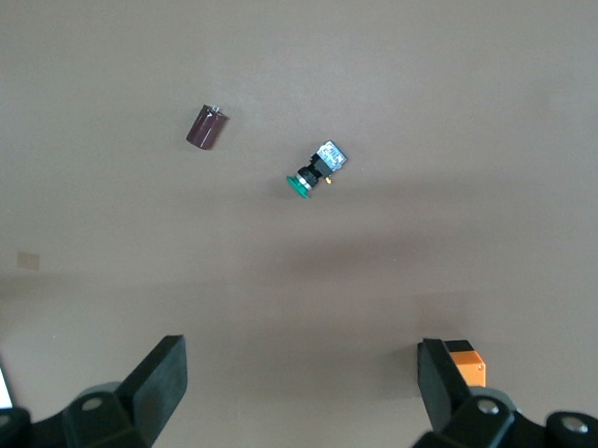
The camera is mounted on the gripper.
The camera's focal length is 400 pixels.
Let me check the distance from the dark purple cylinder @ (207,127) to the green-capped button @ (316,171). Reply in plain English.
Around 148 mm.
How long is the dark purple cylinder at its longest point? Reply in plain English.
close to 54 mm
